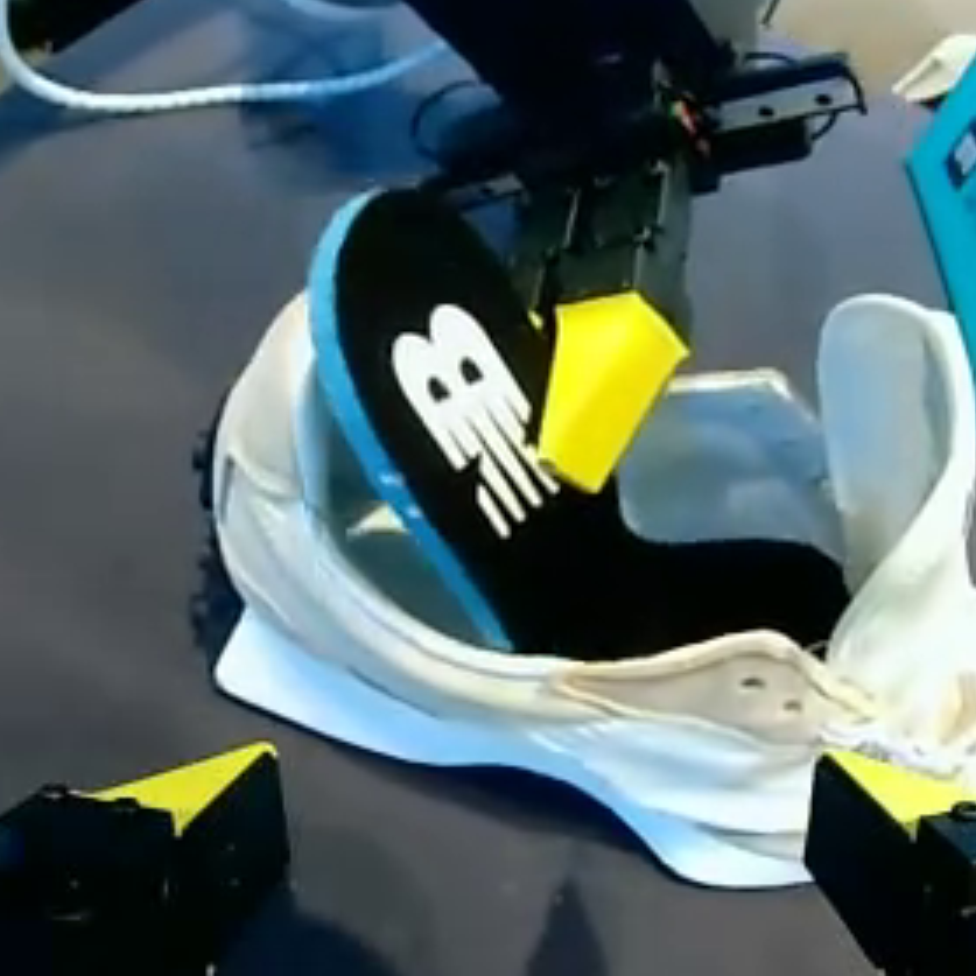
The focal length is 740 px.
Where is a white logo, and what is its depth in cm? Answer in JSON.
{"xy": [456, 383], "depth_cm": 13.6}
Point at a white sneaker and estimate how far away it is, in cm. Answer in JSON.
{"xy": [704, 725], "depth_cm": 14.8}
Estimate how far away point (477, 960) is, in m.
0.18
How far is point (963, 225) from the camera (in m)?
0.45
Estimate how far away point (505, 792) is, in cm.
20.9
